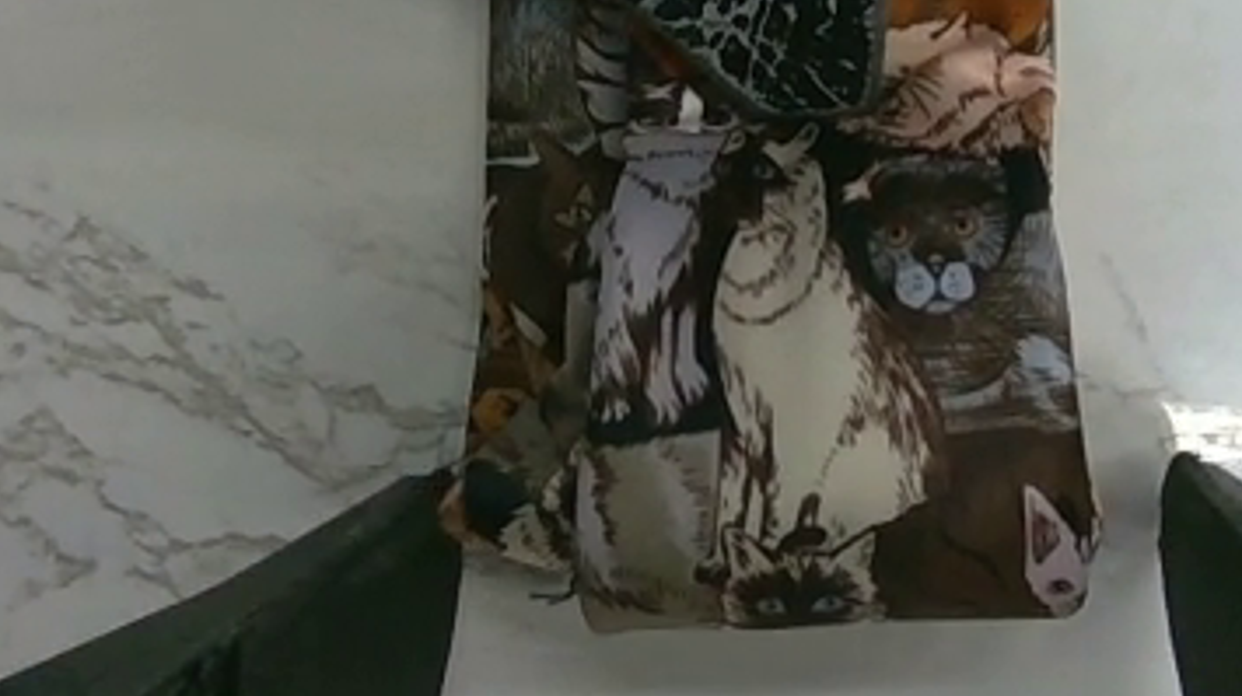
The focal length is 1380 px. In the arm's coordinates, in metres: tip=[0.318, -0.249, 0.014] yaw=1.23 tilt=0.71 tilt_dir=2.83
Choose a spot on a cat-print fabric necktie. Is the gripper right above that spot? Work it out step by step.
Cat-print fabric necktie: at (774, 368)
Where the gripper would land: (805, 502)
Offset right in the picture ≈ -0.002 m
Offset up in the picture ≈ 0.020 m
Picture right, in the arm's axes = (cos(yaw), sin(yaw)) = (cos(1.23), sin(1.23)) = (0.334, 0.942)
Picture up, in the arm's axes = (-sin(yaw), cos(yaw)) = (-0.942, 0.334)
Move = offset right × picture right + offset up × picture up = -0.002 × (0.334, 0.942) + 0.020 × (-0.942, 0.334) = (-0.020, 0.005) m
New position = tip + move = (0.318, -0.249) + (-0.020, 0.005) = (0.298, -0.244) m
Length of the move = √((-0.020)² + 0.005²) = 0.021 m
Lined up (within 0.02 m)? 0.021 ≥ 0.02, so no
